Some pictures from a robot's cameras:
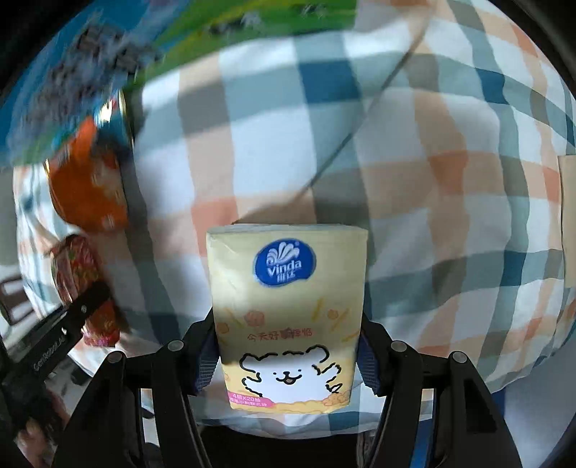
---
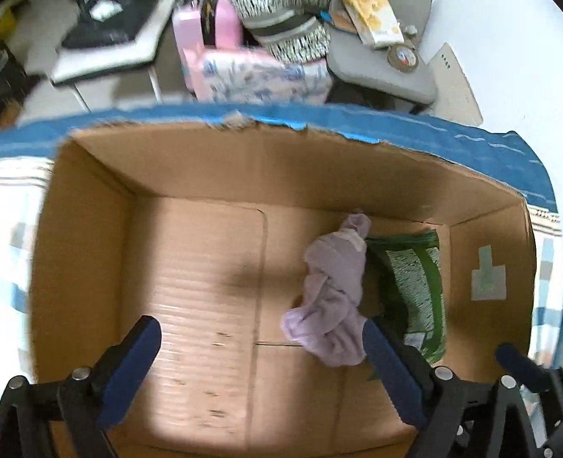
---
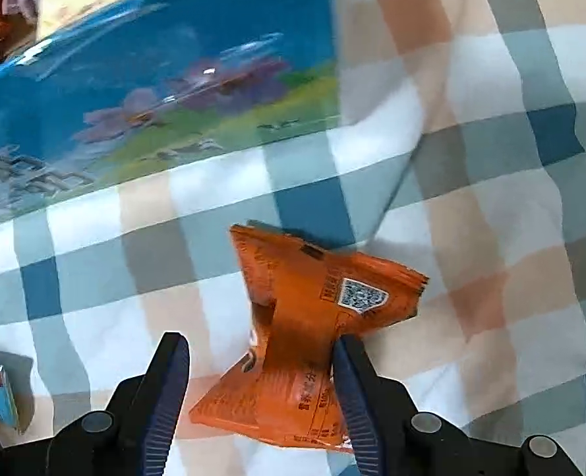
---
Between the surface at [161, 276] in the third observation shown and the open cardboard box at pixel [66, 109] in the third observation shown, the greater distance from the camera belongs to the surface at [161, 276] in the third observation shown.
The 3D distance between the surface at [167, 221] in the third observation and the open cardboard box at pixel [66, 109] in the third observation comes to 0.082 m.
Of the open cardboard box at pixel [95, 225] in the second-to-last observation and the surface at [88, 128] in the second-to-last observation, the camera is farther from the open cardboard box at pixel [95, 225] in the second-to-last observation.
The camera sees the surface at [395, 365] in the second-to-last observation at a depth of 0.078 m.
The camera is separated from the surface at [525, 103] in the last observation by 0.155 m.
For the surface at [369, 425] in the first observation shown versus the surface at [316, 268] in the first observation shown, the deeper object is the surface at [369, 425] in the first observation shown.
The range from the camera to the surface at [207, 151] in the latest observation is 0.153 m.
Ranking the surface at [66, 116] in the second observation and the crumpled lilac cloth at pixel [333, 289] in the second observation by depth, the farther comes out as the surface at [66, 116] in the second observation.
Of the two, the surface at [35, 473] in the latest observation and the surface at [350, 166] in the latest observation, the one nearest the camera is the surface at [35, 473] in the latest observation.
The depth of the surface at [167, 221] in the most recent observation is 0.164 m.
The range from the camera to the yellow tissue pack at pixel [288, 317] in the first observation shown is 0.084 m.
